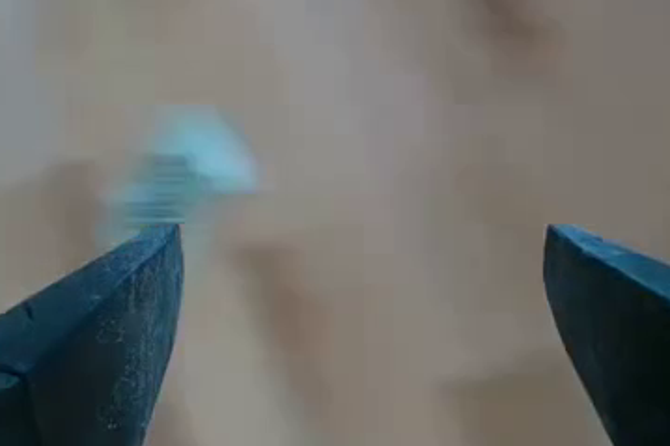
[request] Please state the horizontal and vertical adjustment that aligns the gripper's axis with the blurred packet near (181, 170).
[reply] Left by 2.2 inches, then down by 1.0 inches
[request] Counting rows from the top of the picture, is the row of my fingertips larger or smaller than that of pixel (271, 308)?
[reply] Smaller
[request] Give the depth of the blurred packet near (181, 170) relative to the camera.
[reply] 8.2 inches
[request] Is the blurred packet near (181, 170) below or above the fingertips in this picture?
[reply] Above
